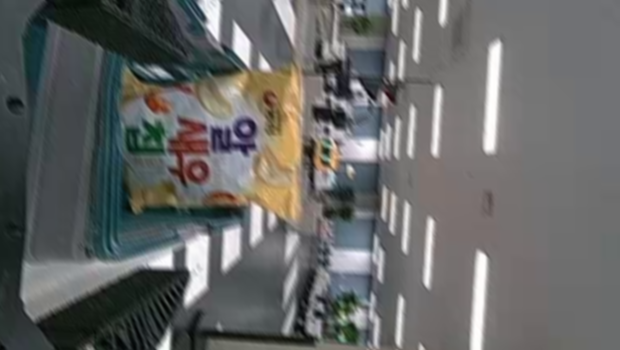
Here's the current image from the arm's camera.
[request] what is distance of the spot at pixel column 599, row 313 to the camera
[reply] That's 7.1 feet.
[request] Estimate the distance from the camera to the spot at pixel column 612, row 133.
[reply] That's 7.0 feet.
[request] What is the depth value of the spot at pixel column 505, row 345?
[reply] Looks like 10.9 feet.
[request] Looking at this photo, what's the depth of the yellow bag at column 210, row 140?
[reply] The depth is 1.3 feet.
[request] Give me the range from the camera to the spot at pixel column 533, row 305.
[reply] 9.6 feet, roughly.
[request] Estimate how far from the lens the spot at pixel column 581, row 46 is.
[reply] About 8.1 feet.
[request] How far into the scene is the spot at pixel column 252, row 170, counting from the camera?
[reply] Its depth is about 1.3 feet.
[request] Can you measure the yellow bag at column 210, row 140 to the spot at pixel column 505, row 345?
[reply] Roughly 12.9 feet.
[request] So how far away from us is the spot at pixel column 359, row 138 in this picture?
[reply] The camera is 43.3 feet from the spot at pixel column 359, row 138.
